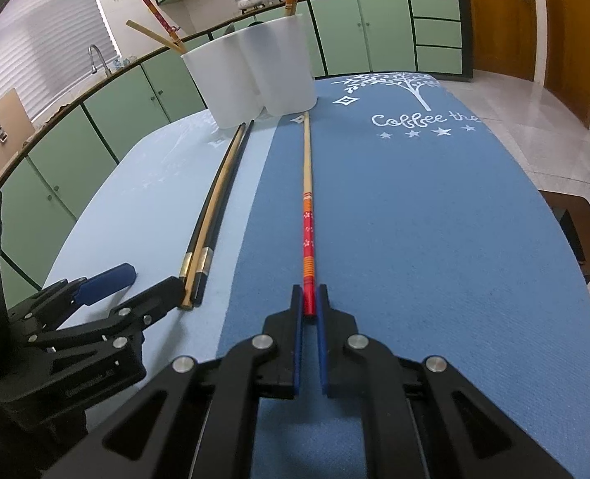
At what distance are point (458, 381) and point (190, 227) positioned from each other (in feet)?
0.67

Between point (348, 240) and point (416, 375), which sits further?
point (348, 240)

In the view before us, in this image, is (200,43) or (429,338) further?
(200,43)

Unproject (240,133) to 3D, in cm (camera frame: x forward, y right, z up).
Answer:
(27.4, -6.5, 12.3)

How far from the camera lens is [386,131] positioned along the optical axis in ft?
0.69

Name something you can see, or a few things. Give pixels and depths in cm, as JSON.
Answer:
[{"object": "red-and-wood chopstick", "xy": [306, 193], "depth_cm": 17.7}, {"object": "white holders", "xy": [262, 73], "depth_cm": 24.4}]

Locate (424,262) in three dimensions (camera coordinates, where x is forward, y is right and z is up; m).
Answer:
(0.125, 0.070, -0.013)

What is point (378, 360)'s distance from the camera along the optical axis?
2.69 inches

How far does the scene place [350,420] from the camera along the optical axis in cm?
8.8

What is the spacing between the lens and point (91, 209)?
1.022 feet

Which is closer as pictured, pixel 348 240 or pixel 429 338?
pixel 429 338

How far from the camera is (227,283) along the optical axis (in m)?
0.15

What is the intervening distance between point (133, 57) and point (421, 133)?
8.022ft

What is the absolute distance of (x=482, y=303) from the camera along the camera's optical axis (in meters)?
0.10

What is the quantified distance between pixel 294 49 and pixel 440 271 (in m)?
0.26

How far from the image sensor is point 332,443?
8.3 cm

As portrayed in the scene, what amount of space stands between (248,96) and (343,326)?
29.3 cm

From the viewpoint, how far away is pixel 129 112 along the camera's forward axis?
117.3 cm
